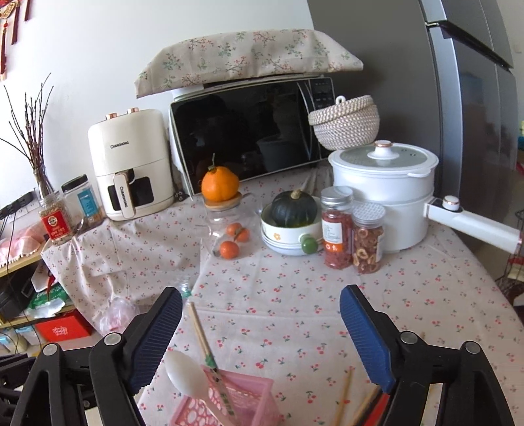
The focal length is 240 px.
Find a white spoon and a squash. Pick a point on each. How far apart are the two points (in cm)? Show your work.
White spoon: pixel (186, 375), depth: about 17.7 cm
Squash: pixel (221, 183), depth: about 49.1 cm
Offset across the image: about 21.4 cm
Depth offset = 49.1 - 17.7 = 31.4 cm
Total distance = sqrt(offset across the image^2 + depth offset^2) = sqrt(21.4^2 + 31.4^2) = 38.0 cm
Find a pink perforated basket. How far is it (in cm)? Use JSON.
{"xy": [250, 392], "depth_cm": 19.0}
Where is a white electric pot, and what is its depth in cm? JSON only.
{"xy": [392, 175], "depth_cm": 36.5}
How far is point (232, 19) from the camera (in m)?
0.713
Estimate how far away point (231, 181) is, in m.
0.501
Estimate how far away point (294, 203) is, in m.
0.506
